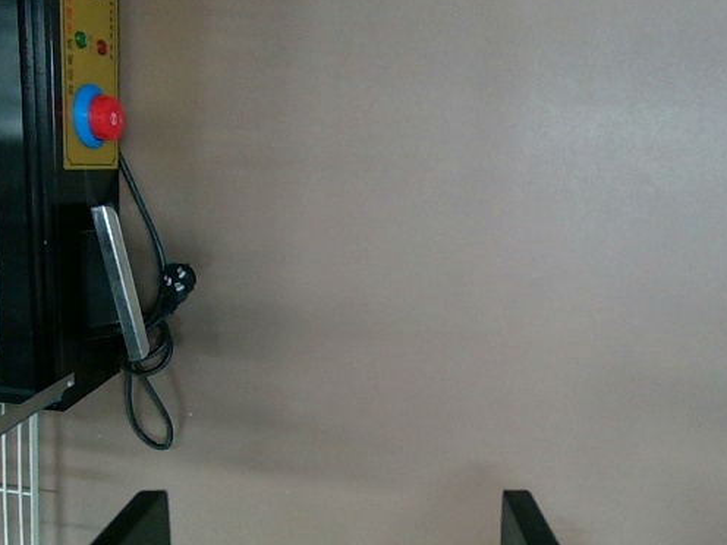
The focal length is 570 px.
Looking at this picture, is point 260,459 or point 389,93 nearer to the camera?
point 389,93

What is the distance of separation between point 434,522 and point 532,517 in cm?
60.0

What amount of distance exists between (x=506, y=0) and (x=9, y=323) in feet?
1.77

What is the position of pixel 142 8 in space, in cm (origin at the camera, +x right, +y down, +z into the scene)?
(-21.9, -26.4, 58.8)

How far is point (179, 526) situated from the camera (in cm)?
69.8

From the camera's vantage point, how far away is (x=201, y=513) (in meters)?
0.69

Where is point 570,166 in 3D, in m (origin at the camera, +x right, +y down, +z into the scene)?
(0.211, -0.108, 0.572)

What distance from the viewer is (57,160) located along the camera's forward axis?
503mm

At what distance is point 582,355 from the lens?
0.60 m

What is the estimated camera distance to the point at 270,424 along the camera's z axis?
2.162 feet

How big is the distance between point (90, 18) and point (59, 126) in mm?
110

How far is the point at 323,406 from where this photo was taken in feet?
2.12

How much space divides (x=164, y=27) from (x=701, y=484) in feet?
2.51

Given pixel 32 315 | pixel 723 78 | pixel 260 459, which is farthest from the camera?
pixel 260 459

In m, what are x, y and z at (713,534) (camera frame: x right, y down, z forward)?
(0.411, 0.308, 0.630)

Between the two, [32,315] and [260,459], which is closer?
[32,315]

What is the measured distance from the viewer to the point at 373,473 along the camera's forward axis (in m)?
0.66

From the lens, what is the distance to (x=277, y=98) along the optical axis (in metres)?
0.59

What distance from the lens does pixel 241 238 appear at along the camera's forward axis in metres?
0.62

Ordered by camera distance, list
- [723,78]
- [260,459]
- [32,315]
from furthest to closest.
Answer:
[260,459]
[723,78]
[32,315]

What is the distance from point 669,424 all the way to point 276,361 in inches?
17.62

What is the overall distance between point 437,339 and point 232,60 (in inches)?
14.12
